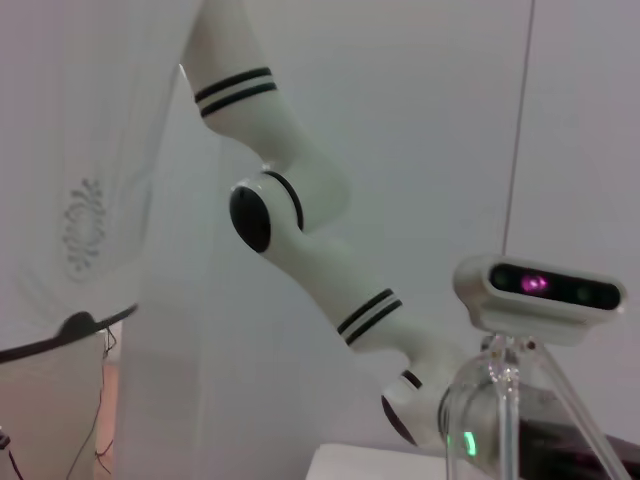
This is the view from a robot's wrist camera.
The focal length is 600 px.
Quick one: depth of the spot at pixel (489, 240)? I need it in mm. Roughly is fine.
783 millimetres

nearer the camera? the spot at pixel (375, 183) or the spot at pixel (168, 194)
the spot at pixel (375, 183)

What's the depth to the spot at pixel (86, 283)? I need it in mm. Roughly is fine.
277 millimetres

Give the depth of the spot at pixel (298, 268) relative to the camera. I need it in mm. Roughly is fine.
447 millimetres

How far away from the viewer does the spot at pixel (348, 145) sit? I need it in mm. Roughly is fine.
786 millimetres

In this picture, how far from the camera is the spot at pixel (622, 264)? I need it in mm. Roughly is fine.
774 millimetres

